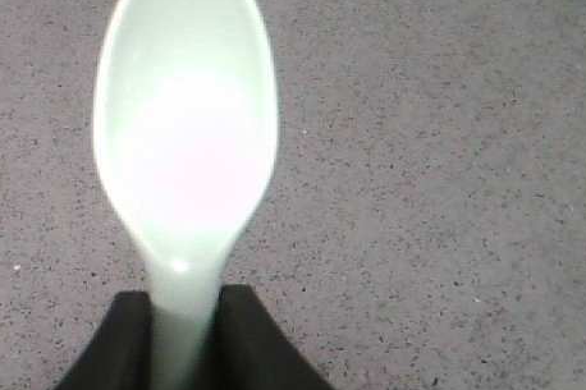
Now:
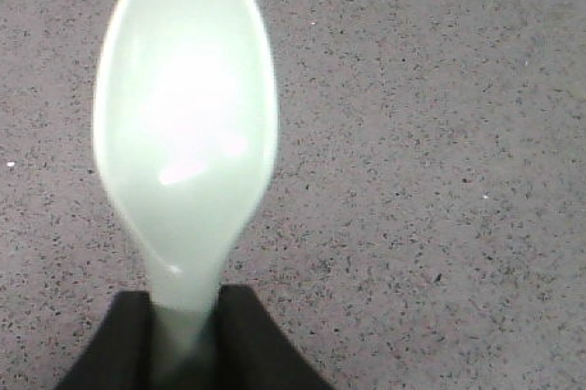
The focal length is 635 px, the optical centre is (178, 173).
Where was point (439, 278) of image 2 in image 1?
[436, 382]
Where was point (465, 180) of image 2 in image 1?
[456, 284]
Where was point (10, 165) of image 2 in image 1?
[17, 268]
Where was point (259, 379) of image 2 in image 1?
on the gripper
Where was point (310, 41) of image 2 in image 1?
[302, 148]
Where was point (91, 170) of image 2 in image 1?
[94, 273]
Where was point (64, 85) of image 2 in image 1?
[70, 190]
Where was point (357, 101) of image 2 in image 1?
[349, 206]
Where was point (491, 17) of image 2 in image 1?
[473, 126]
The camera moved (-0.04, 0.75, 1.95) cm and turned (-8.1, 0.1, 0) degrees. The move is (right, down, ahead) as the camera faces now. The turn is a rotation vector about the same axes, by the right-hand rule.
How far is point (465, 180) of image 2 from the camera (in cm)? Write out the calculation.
Same point in image 1: (456, 284)
Lens distortion: small
Without the rotation = (456, 284) rotated by (8.1, -0.1, 0) degrees = (451, 193)
Shift in x = 451 - 465 = -14 px
Pixels from centre = 451 - 178 = 273 px
Depth = (focal length * move right - pixels from centre * move ahead) / shift = (635 * (-0.04) - 273 * 1.95) / (-14) = (-25.4 - 532.35) / (-14) = -557.75 / (-14) = 39.8 cm
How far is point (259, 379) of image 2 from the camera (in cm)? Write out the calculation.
Same point in image 1: it moves with the camera, so can't triangulate
Estimated depth ≈ 8.5 cm
